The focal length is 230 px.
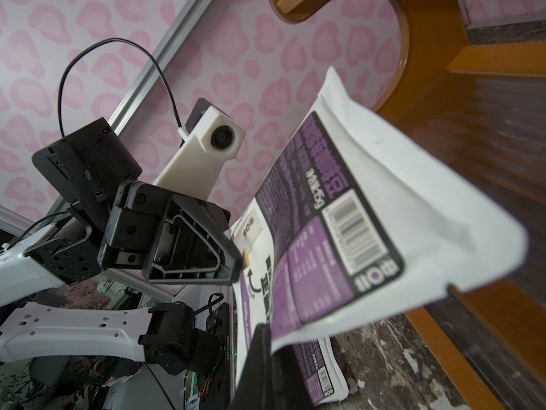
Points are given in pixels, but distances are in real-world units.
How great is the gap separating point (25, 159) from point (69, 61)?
0.798 feet

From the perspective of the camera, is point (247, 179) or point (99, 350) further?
point (247, 179)

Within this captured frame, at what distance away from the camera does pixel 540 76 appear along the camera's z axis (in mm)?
147

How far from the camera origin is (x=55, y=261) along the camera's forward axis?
222 millimetres

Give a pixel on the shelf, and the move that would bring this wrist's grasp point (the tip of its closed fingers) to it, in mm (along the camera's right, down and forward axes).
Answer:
[511,60], offset (169, -146, 69)

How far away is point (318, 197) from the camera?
8.3cm

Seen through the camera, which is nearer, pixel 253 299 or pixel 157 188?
pixel 253 299

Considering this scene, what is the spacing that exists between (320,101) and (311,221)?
5.1cm

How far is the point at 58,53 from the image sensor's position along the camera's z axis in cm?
43.9

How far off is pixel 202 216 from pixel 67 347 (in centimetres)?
33.9

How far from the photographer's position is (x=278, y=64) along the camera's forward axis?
51.2cm

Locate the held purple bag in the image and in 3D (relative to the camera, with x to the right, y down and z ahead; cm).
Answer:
(334, 230), at (2.0, 0.8, 7.3)

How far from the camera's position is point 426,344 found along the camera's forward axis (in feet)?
0.788

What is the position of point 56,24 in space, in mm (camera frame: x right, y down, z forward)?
(-404, -314, 420)

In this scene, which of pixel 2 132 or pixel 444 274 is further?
pixel 2 132

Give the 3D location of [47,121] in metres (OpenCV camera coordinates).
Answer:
(-0.489, -0.170, 0.488)

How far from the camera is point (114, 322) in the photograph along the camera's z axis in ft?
1.137

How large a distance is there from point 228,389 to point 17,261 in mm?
336

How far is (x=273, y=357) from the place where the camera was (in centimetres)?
7.4
